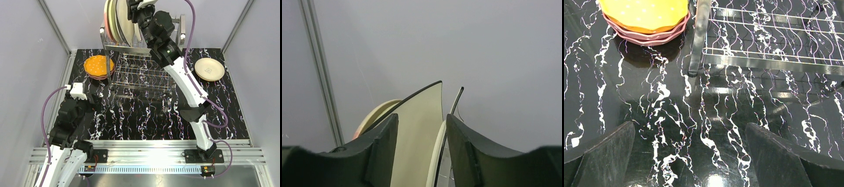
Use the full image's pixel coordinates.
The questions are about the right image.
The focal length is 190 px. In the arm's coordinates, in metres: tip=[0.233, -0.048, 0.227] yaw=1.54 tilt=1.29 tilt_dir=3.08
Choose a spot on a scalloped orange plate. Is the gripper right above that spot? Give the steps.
Scalloped orange plate: at (641, 5)
Going straight down, the gripper lands at: (680, 162)
Error right in the image ≈ -0.102 m
Error up in the image ≈ 0.331 m
Image right, in the arm's axes = (cos(yaw), sin(yaw)) = (cos(1.54), sin(1.54)) = (0.031, 1.000)
Image up, in the arm's axes = (-sin(yaw), cos(yaw)) = (-1.000, 0.031)
Move = error right · image right + error up · image up = -0.102 · (0.031, 1.000) + 0.331 · (-1.000, 0.031) = (-0.334, -0.092) m
Goal = tip + move = (0.233, -0.048) + (-0.334, -0.092) = (-0.101, -0.140) m
Distance to move = √((-0.334)² + (-0.092)²) = 0.346 m
Lined up (within 0.02 m)? 0.346 ≥ 0.02, so no
